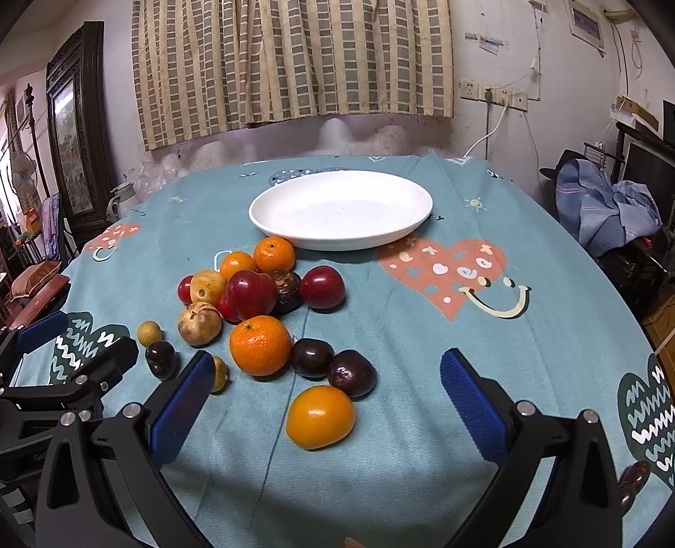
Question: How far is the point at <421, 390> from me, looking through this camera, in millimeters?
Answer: 168 mm

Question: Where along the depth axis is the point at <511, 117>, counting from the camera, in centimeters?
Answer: 86.6 cm

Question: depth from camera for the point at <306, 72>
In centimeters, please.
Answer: 80.3 cm

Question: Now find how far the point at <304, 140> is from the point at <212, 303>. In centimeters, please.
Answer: 104.6 cm

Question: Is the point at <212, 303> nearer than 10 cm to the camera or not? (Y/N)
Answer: N

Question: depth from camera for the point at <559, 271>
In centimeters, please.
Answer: 24.4 cm

